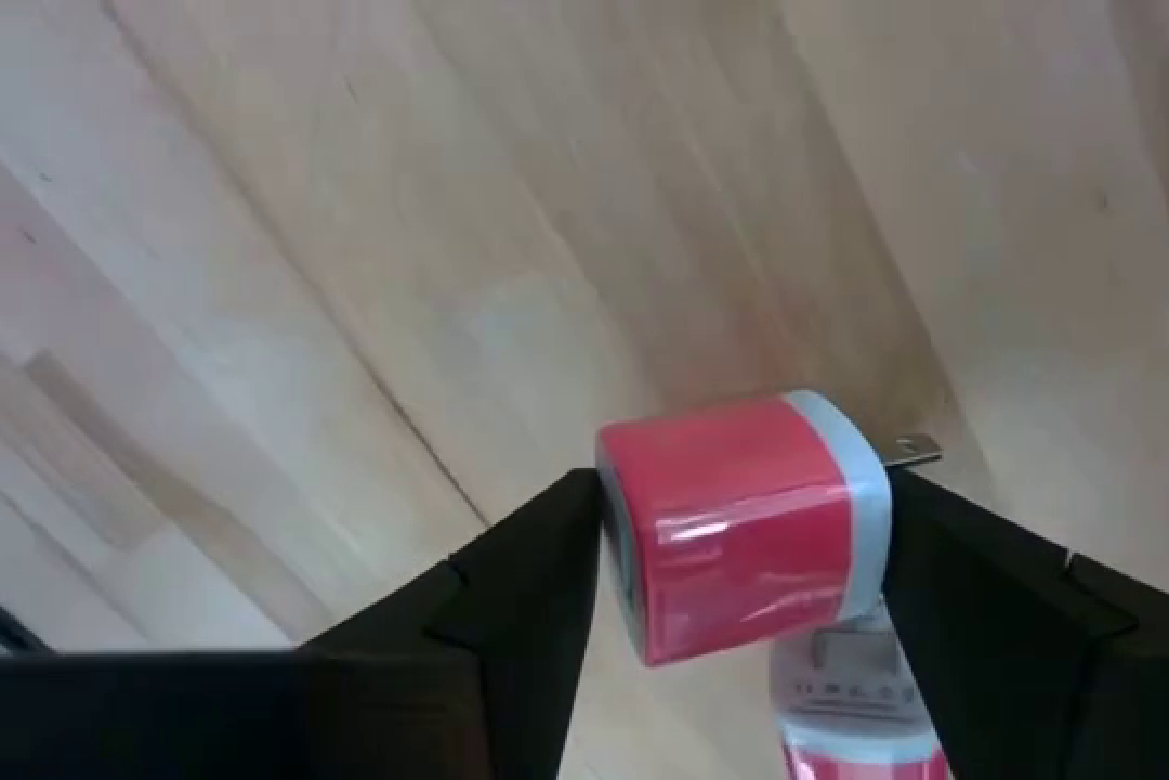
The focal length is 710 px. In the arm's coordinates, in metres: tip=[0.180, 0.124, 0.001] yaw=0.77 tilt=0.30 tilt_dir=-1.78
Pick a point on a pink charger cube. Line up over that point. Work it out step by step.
Pink charger cube: at (741, 523)
Spot straight below the gripper: (753, 505)
Gap right in the image: about 0.001 m
Gap up in the image: about 0.014 m (measured in the arm's xy plane; from this camera angle, the point appears below the landing spot)
Image right, in the arm's axes = (cos(yaw), sin(yaw)) = (cos(0.77), sin(0.77)) = (0.718, 0.696)
Image up, in the arm's axes = (-sin(yaw), cos(yaw)) = (-0.696, 0.718)
Move = gap right * image right + gap up * image up = 0.001 * (0.718, 0.696) + 0.014 * (-0.696, 0.718) = (-0.009, 0.011) m
New position = tip + move = (0.180, 0.124) + (-0.009, 0.011) = (0.171, 0.135) m
Distance to move = sqrt((-0.009)^2 + 0.011^2) = 0.014 m
Lined up to begin with (within 0.02 m)? 0.014 < 0.02, so yes
